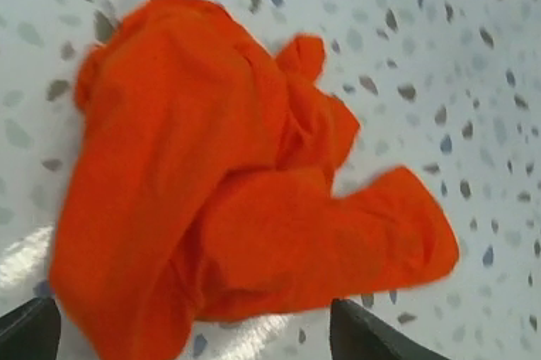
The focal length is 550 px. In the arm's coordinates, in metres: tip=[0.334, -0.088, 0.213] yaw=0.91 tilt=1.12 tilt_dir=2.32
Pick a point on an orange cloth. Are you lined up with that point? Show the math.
Orange cloth: at (203, 214)
Spot straight below the gripper: (111, 332)
Error right in the image ≈ 0.042 m
Error up in the image ≈ 0.060 m
Image right, in the arm's axes = (cos(yaw), sin(yaw)) = (cos(0.91), sin(0.91)) = (0.614, 0.790)
Image up, in the arm's axes = (-sin(yaw), cos(yaw)) = (-0.790, 0.614)
Move = error right * image right + error up * image up = 0.042 * (0.614, 0.790) + 0.060 * (-0.790, 0.614) = (-0.022, 0.070) m
New position = tip + move = (0.334, -0.088) + (-0.022, 0.070) = (0.312, -0.018) m
Length of the move = sqrt((-0.022)^2 + 0.070^2) = 0.073 m
Lined up (within 0.02 m)? 0.073 >= 0.02, so no
